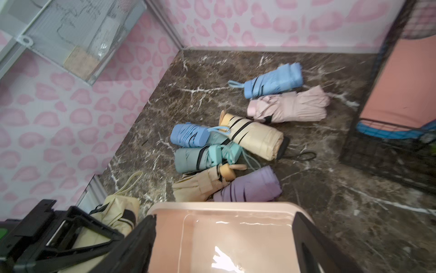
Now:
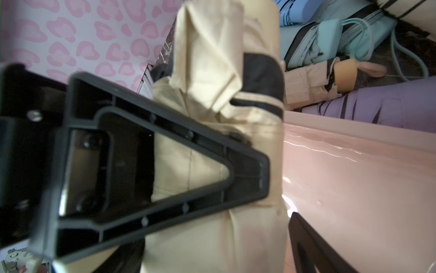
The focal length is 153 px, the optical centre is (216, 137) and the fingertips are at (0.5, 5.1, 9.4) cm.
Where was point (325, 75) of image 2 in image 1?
[216, 173]
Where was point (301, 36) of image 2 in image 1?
[202, 153]
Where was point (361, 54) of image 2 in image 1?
[230, 161]
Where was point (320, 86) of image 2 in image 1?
[216, 180]
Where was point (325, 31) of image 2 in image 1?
[212, 151]
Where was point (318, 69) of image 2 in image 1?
[212, 170]
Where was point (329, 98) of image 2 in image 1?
[224, 185]
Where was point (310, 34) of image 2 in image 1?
[205, 152]
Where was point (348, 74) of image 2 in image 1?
[227, 172]
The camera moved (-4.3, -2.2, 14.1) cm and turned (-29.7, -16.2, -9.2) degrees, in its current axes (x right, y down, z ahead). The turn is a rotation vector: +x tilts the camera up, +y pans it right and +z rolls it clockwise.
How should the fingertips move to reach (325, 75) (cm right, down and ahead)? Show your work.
Match in image 1: (216, 173)
Lens distortion: small
With the camera's turn undone = (216, 173) rotated by (29.7, 16.2, 9.2) degrees = (262, 95)
Disparity in x = 262 - 325 = -63 px
Pixels from centre = 262 - 216 = 46 px
Depth = (focal length × move right - pixels from centre × move ahead) / disparity = (153 × (-4.3) - 46 × 14.1) / (-63) = (-657.9 - 648.6) / (-63) = -1306.5 / (-63) = 20.7 cm
Right of the camera ≈ 14.8 cm
Down from the camera ≈ -7.9 cm
From the fingertips = (right, down, depth) - fingertips = (14.8, -7.9, 20.7) - (0.5, 5.1, 9.4) = (14.3, -13.0, 11.3) cm
Is that point where the fingertips would close? no
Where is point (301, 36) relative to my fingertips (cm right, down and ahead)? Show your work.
Match in image 1: (202, 153)
Lens distortion: small
With the camera's turn undone = (202, 153) rotated by (29.7, 16.2, 9.2) degrees = (252, 70)
Disparity in x = 252 - 301 = -49 px
Pixels from centre = 252 - 216 = 36 px
Depth = (focal length × move right - pixels from centre × move ahead) / disparity = (153 × (-4.3) - 36 × 14.1) / (-49) = (-657.9 - 507.6) / (-49) = -1165.5 / (-49) = 23.8 cm
Right of the camera ≈ 13.3 cm
Down from the camera ≈ -14.5 cm
From the fingertips = (right, down, depth) - fingertips = (13.3, -14.5, 23.8) - (0.5, 5.1, 9.4) = (12.8, -19.6, 14.4) cm
Is that point where the fingertips would close? no
